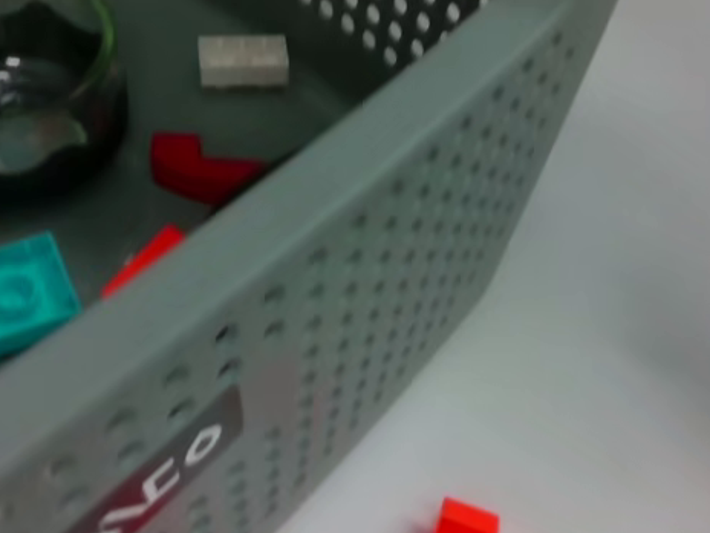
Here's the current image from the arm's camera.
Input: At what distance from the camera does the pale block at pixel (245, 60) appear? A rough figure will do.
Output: Approximately 34cm
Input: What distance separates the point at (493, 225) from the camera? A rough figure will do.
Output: Approximately 24cm
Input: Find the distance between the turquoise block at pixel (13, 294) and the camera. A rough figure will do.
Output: Approximately 27cm
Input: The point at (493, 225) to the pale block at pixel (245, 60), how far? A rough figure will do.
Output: Approximately 14cm
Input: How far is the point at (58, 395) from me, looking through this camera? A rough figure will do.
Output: Approximately 10cm
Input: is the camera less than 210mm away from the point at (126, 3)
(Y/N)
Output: N
